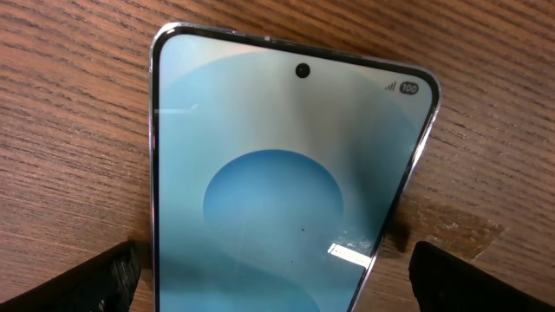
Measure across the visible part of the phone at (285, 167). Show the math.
Actual size ≈ 7.9 cm
Endpoints: (151, 167), (413, 167)
Size in the image = 413 - 151 = 262 px
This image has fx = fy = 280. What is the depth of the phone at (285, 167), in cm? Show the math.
Depth = focal length × actual size / size in the image = 280 × 7.9 / 262 = 8.4 cm
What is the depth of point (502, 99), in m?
0.081
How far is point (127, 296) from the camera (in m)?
0.087
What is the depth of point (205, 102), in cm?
7.5
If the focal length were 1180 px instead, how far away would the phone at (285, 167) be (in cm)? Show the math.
Depth = focal length × actual size / size in the image = 1180 × 7.9 / 262 = 35.6 cm
